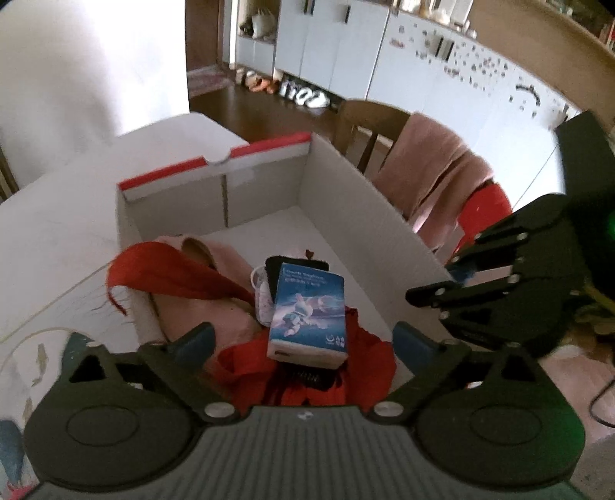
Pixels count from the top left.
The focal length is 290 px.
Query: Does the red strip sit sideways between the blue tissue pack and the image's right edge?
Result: no
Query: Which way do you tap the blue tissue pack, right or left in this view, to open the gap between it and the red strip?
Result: right
